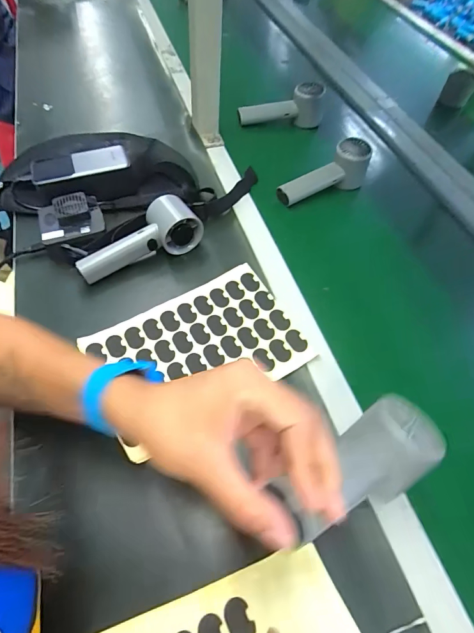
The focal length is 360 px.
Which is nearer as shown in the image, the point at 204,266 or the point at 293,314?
the point at 293,314

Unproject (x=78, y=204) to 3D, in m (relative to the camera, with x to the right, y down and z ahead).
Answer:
(-0.206, -0.146, 0.464)

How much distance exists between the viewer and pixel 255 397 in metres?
0.184

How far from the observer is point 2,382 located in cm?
26.7

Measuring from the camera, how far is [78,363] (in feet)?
0.864

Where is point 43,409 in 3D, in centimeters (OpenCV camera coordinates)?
(-14.4, 6.9, 26.4)

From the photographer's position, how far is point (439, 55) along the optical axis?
43.54 inches

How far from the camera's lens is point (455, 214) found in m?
0.603

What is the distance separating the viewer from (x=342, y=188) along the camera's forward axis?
0.575m

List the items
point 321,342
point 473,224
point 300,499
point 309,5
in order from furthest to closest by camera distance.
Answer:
1. point 309,5
2. point 473,224
3. point 321,342
4. point 300,499

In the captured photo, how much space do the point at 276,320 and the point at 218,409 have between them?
0.795 ft

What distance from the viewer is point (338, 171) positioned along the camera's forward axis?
0.545m

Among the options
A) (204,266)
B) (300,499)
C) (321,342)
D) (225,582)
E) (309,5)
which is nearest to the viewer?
(300,499)

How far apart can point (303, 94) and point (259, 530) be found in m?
0.691

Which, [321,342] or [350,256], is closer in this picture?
[321,342]

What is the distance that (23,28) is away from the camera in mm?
989

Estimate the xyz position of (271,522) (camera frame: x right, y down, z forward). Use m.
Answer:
(0.017, 0.099, 0.170)

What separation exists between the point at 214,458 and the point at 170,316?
263 millimetres

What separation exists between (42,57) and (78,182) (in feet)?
2.669

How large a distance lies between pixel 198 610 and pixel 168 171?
51.7 centimetres

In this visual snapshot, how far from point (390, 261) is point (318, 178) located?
0.731 ft

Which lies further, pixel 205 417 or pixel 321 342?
pixel 321 342

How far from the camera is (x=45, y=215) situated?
0.465 metres
